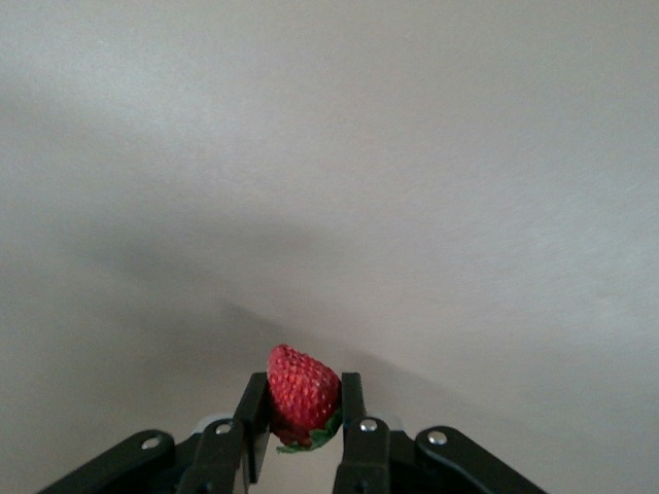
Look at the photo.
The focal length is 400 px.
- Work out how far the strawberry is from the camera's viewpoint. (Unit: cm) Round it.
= 14
